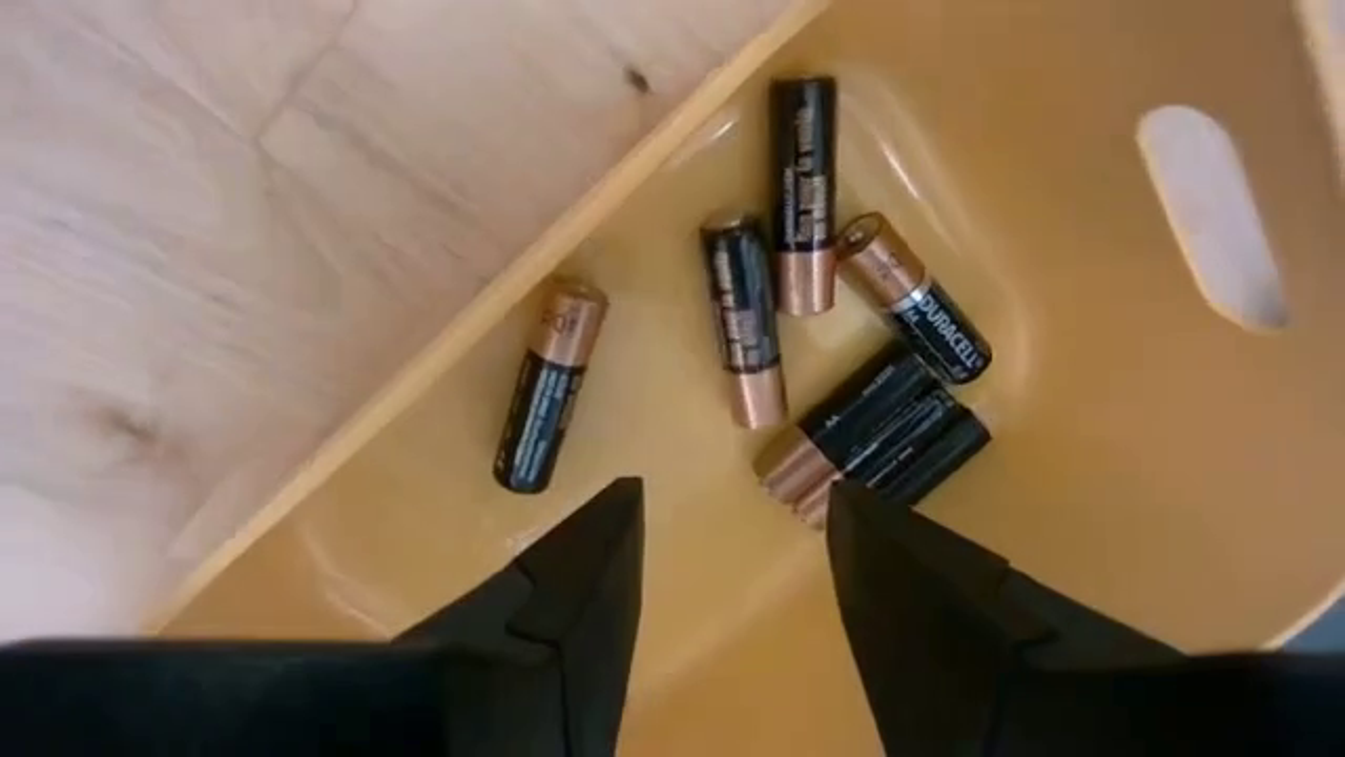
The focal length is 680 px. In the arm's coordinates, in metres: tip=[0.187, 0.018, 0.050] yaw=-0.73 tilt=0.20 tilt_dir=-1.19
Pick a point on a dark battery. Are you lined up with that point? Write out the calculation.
Dark battery: at (801, 95)
Spot straight below the gripper: (679, 356)
Gap right in the picture ≈ 0.022 m
Gap up in the picture ≈ 0.057 m
Picture right, in the arm's axes = (cos(yaw), sin(yaw)) = (cos(-0.73), sin(-0.73)) = (0.745, -0.667)
Picture up, in the arm's axes = (-sin(yaw), cos(yaw)) = (0.667, 0.745)
Move = gap right * picture right + gap up * picture up = 0.022 * (0.745, -0.667) + 0.057 * (0.667, 0.745) = (0.054, 0.028) m
New position = tip + move = (0.187, 0.018) + (0.054, 0.028) = (0.241, 0.046) m
Length of the move = sqrt(0.054^2 + 0.028^2) = 0.061 m
Lined up (within 0.02 m)? 0.061 >= 0.02, so no
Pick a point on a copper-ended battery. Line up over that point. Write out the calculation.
Copper-ended battery: at (568, 329)
Spot straight below the gripper: (679, 356)
Gap right in the picture ≈ -0.026 m
Gap up in the picture ≈ 0.012 m
Picture right, in the arm's axes = (cos(yaw), sin(yaw)) = (cos(-0.73), sin(-0.73)) = (0.745, -0.667)
Picture up, in the arm's axes = (-sin(yaw), cos(yaw)) = (0.667, 0.745)
Move = gap right * picture right + gap up * picture up = -0.026 * (0.745, -0.667) + 0.012 * (0.667, 0.745) = (-0.011, 0.026) m
New position = tip + move = (0.187, 0.018) + (-0.011, 0.026) = (0.176, 0.044) m
Length of the move = sqrt((-0.011)^2 + 0.026^2) = 0.028 m
Already lined up (within 0.02 m)? 0.028 >= 0.02, so no
